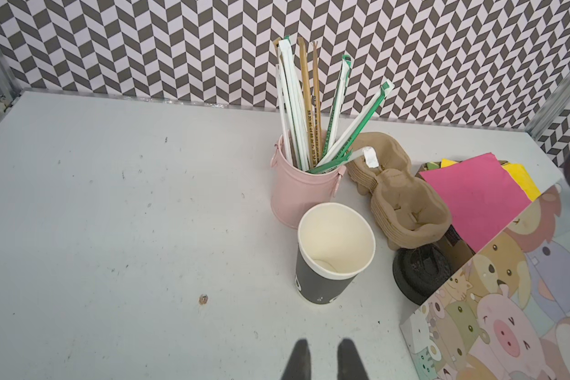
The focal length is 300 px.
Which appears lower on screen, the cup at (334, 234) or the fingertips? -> The fingertips are lower in the picture.
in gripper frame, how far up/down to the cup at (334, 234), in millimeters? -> It's 139 mm down.
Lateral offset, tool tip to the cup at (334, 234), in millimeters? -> 26 mm right, more or less.
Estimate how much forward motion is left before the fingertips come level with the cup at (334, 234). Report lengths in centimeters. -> About 25.3 cm.
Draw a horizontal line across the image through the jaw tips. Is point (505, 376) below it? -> Yes.
